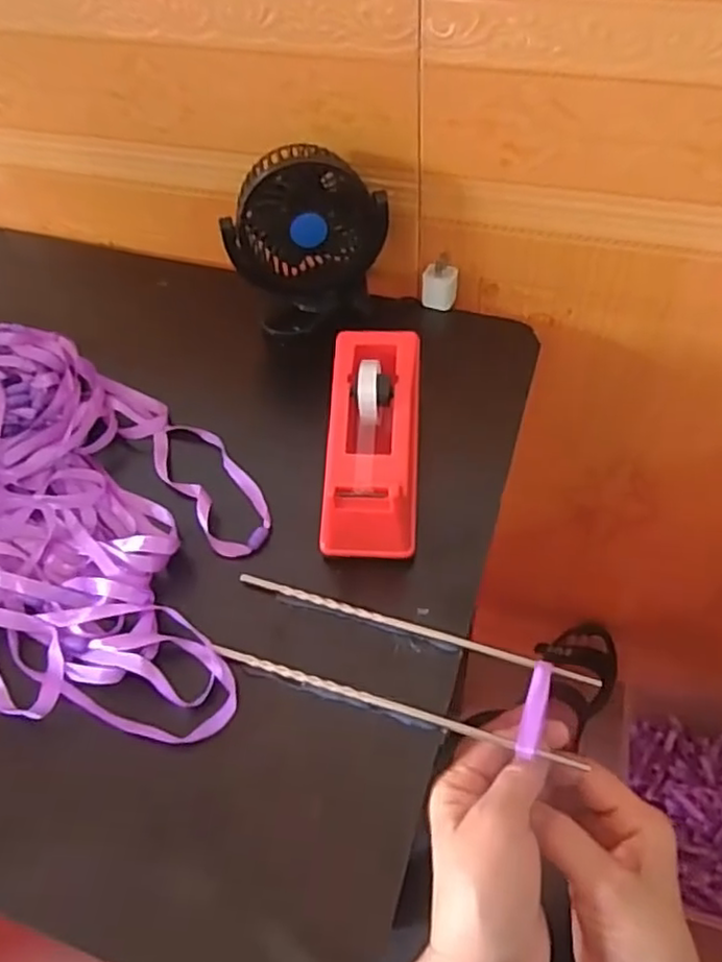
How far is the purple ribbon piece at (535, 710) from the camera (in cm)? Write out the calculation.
Endpoints: (543, 660), (525, 760)
Physical size ~ 5.6 cm
Size in pixels = sqrt((543 - 525)**2 + (760 - 660)**2) = 102 px
Focal length ~ 710 px
Distance from the camera = focal length * physical size / size in pixels = 710 * 5.6 / 102 = 39.0 cm
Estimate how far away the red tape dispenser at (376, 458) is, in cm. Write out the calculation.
Endpoints: (374, 330), (366, 558)
Physical size ~ 15.5 cm
Size in pixels = sqrt((374 - 366)**2 + (558 - 330)**2) = 228 px
Distance from the camera = focal length * physical size / size in pixels = 710 * 15.5 / 228 = 48.3 cm
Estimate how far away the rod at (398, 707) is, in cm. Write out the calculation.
Endpoints: (215, 652), (589, 770)
Physical size ~ 22.1 cm
Size in pixels = sqrt((589 - 215)**2 + (770 - 652)**2) = 392 px
Distance from the camera = focal length * physical size / size in pixels = 710 * 22.1 / 392 = 40.0 cm
